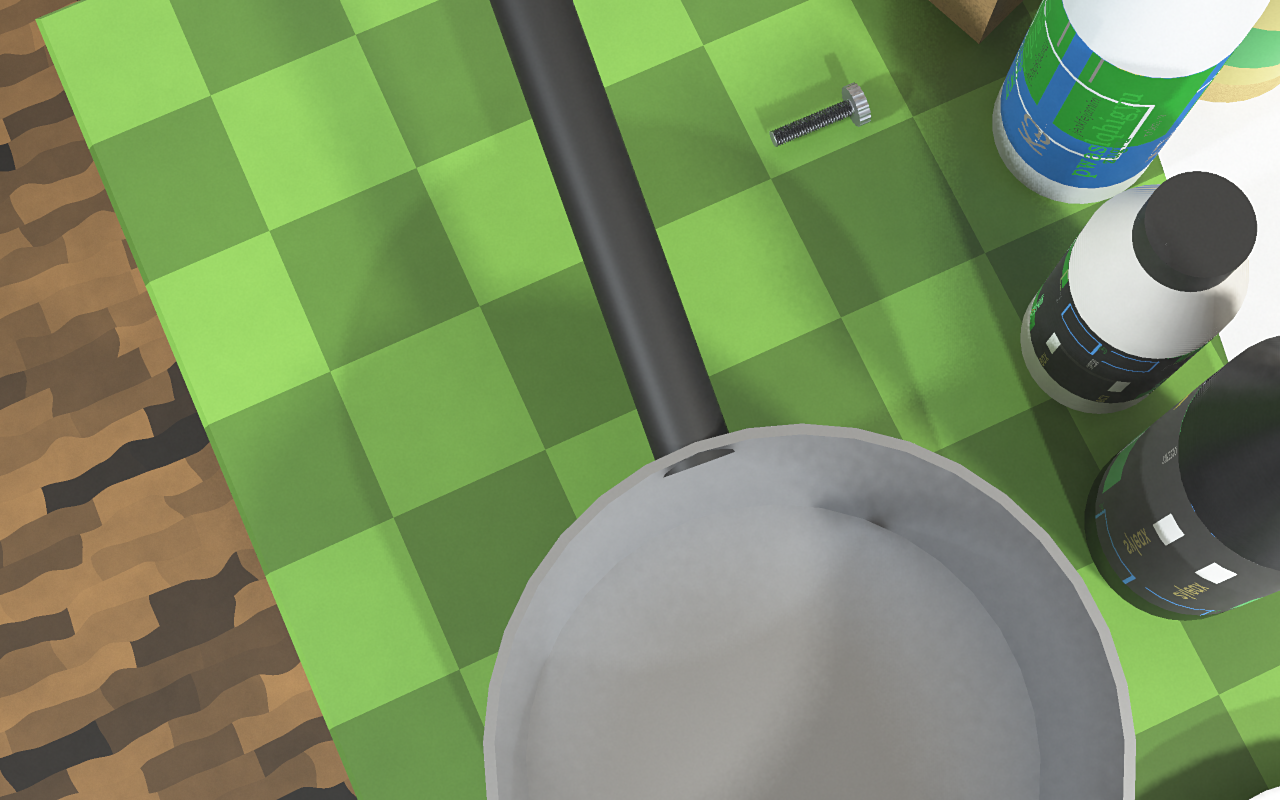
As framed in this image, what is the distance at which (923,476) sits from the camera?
1.665 feet

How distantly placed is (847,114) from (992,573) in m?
0.165

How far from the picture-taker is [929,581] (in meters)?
0.576

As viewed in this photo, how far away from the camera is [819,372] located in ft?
1.957

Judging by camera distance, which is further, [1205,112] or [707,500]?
[1205,112]

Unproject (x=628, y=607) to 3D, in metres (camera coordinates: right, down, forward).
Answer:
(-0.004, 0.065, 0.574)

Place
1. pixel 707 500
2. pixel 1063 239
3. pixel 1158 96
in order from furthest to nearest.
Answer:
pixel 1063 239 → pixel 707 500 → pixel 1158 96

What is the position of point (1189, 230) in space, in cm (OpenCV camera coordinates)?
(14.6, -4.5, 48.5)

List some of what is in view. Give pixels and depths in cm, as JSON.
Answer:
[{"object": "bottle", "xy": [1140, 291], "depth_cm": 50.3}]

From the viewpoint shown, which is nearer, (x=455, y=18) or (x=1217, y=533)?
(x=1217, y=533)

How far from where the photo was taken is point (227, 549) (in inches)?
56.26

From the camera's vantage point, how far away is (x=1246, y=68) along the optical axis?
0.591m

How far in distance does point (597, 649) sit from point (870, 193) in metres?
0.177

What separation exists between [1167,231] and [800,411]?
0.485ft

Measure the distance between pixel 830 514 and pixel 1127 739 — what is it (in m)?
0.136

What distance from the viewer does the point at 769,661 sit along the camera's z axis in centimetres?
57.0

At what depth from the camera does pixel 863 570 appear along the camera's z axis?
0.577m

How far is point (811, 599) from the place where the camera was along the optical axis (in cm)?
57.5
